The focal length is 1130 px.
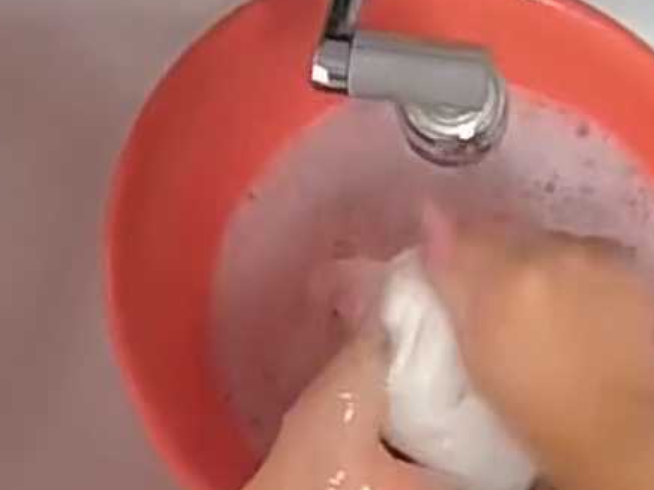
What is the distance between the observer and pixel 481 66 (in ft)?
1.477

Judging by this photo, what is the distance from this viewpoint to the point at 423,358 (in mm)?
461

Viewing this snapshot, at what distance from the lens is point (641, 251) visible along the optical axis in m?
0.678

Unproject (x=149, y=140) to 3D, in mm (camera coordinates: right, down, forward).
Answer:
(-89, -53, 597)

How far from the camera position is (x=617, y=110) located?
0.666m

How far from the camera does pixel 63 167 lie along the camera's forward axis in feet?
2.548

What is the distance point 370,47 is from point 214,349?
0.941ft

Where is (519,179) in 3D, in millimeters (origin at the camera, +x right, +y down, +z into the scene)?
(121, -41, 701)

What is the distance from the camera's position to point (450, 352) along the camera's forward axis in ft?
1.510

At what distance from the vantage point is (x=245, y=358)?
2.268 ft

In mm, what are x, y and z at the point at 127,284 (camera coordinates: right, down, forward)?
(-99, 21, 584)

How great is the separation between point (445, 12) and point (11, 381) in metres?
0.367

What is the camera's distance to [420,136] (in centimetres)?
49.5

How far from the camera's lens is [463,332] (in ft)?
1.501

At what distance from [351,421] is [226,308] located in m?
0.253
